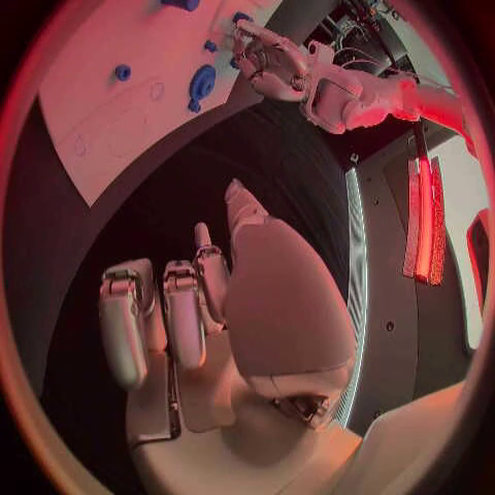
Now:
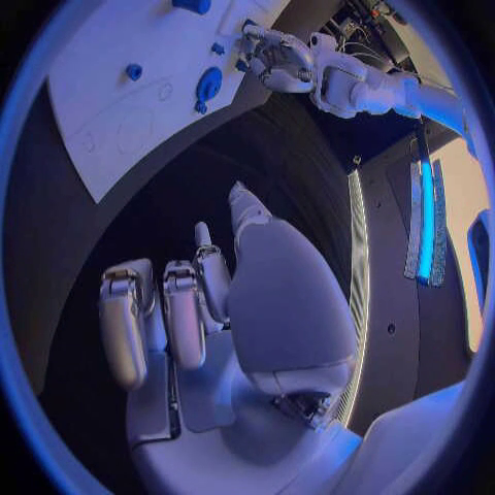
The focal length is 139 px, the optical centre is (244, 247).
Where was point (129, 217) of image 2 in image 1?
[123, 218]
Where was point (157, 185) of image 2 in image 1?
[151, 185]
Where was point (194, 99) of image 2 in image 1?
[187, 98]
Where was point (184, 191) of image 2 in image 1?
[178, 191]
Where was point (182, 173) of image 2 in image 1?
[176, 173]
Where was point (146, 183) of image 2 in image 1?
[140, 183]
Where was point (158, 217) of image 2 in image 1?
[152, 218]
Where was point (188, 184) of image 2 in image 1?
[182, 184]
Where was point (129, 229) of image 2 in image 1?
[123, 231]
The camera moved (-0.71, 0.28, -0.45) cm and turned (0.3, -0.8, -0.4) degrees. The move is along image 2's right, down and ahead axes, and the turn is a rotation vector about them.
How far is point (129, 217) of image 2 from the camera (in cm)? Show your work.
Match in image 1: (123, 218)
Lens distortion: too large to triangulate
Depth ~ 22.9 cm
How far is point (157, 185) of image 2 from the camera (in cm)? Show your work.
Match in image 1: (151, 185)
Lens distortion: too large to triangulate
Depth ~ 27.3 cm
